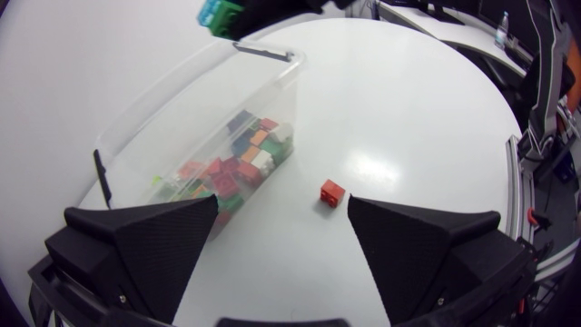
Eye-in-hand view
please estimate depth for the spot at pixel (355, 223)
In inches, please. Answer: About 4 in.
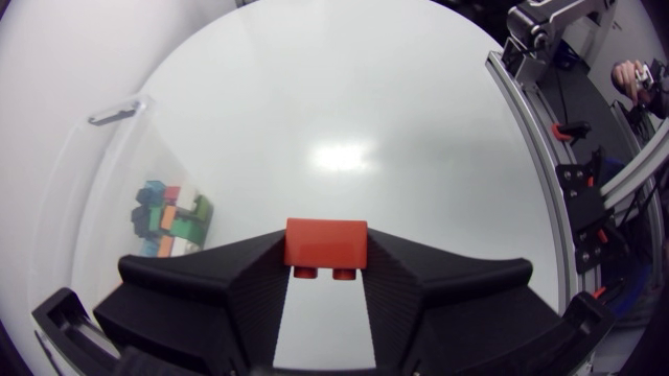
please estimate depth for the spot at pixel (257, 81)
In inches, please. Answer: About 16 in.
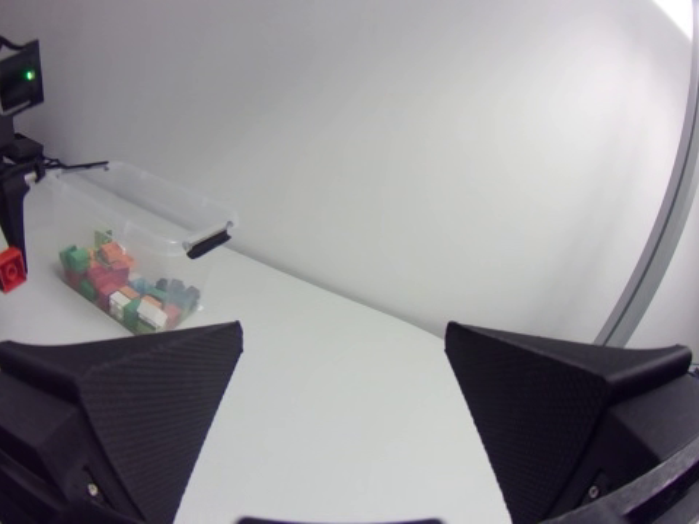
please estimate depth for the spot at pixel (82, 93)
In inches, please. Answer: About 27 in.
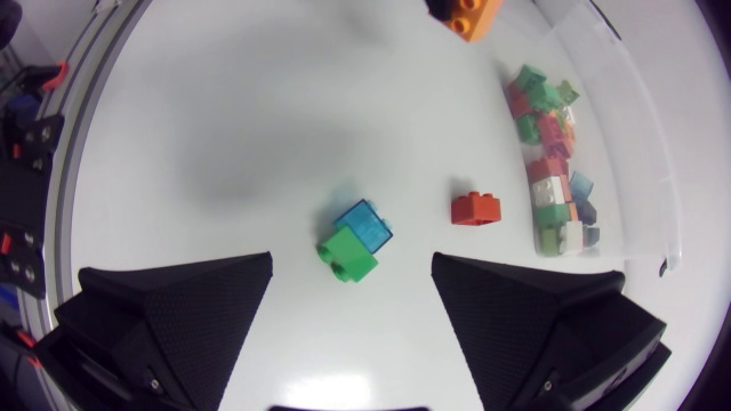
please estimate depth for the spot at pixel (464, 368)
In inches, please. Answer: About 7 in.
